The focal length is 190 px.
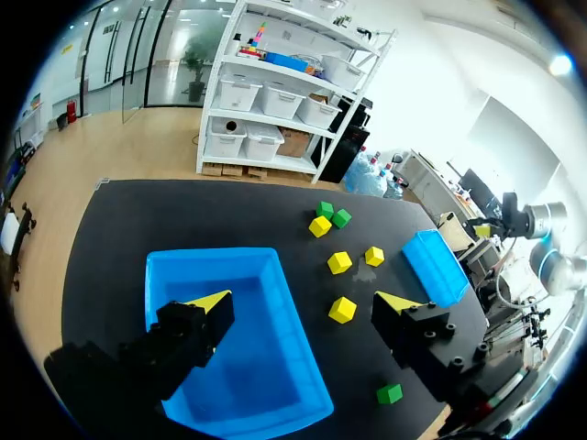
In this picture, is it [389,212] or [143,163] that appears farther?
[143,163]

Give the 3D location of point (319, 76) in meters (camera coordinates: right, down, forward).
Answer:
(0.134, -1.145, 1.177)

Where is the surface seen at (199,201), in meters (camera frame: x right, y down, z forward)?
(-0.202, -0.045, 0.340)

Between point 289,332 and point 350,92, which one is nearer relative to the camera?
point 289,332

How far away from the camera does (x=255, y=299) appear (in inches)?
10.43

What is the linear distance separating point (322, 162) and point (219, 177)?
3.047 feet

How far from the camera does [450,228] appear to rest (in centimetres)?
155.6

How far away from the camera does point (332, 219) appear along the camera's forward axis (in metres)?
0.460

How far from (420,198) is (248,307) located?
3432 mm

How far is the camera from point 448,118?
2260 millimetres

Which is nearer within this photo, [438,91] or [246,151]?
[246,151]

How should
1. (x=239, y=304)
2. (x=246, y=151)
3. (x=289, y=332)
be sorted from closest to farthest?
(x=289, y=332) < (x=239, y=304) < (x=246, y=151)

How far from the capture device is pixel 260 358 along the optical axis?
0.209 m

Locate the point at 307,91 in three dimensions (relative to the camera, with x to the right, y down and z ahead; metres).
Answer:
(0.051, -1.259, 1.521)

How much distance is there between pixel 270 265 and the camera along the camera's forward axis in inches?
10.16

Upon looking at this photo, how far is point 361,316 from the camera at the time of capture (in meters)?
0.312

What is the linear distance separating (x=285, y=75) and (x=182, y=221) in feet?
5.436

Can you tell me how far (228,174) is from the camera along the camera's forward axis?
148.7 cm

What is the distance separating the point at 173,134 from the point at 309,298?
2181 mm

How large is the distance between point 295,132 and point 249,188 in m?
1.333

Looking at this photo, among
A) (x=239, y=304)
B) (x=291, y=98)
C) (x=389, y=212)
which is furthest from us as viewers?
(x=291, y=98)

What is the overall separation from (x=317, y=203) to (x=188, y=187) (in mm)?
307

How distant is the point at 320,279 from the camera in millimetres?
336
